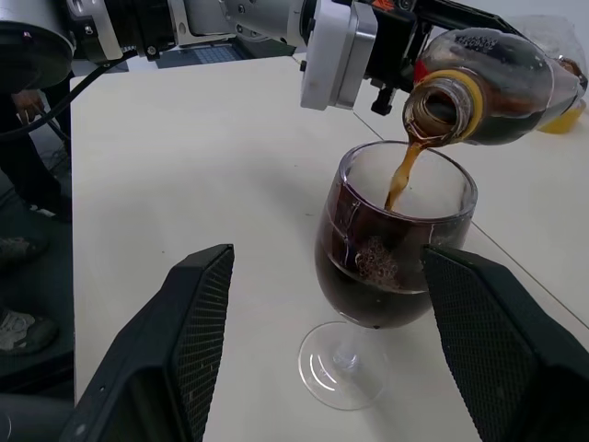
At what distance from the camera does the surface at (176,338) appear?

It's roughly 0.061 m from the lens.

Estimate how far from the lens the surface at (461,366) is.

Maybe 0.080 m.

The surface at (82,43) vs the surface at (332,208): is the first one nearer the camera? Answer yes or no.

No

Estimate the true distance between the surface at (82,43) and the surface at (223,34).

approx 0.100 m

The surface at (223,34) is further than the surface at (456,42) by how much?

The surface at (223,34) is 0.123 m farther back.

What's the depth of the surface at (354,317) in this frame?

0.190 m.

